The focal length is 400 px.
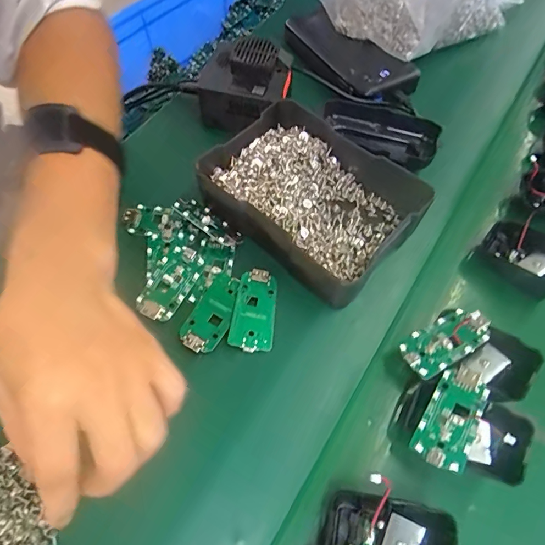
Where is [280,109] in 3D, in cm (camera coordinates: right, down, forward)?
(0.7, -14.5, 35.5)

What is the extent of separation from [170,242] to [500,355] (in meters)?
0.263

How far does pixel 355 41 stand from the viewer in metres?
0.426

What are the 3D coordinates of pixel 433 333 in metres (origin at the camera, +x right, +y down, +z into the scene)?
(0.116, 0.044, 0.288)

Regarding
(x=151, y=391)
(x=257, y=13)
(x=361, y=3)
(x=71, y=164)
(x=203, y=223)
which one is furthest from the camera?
(x=257, y=13)

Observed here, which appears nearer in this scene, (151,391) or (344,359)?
(151,391)

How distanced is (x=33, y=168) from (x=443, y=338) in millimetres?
289

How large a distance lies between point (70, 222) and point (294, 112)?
0.209 meters

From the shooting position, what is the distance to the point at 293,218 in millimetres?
319

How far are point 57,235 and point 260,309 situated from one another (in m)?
0.145

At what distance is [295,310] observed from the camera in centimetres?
33.1

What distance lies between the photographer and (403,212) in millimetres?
340

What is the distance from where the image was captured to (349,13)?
0.409 meters

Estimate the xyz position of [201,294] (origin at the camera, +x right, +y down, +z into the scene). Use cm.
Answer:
(-5.6, 1.7, 31.2)

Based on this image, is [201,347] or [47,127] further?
[201,347]

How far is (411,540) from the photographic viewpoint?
23.3 centimetres

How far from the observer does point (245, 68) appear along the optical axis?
356 millimetres

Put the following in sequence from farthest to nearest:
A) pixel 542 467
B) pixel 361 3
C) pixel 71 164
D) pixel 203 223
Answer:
pixel 542 467, pixel 361 3, pixel 203 223, pixel 71 164

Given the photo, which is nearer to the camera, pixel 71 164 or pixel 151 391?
pixel 151 391

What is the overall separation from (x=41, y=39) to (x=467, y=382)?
357 millimetres

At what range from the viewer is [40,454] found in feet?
0.626

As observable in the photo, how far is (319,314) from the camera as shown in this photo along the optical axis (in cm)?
32.4

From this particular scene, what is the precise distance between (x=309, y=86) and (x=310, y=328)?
0.238m
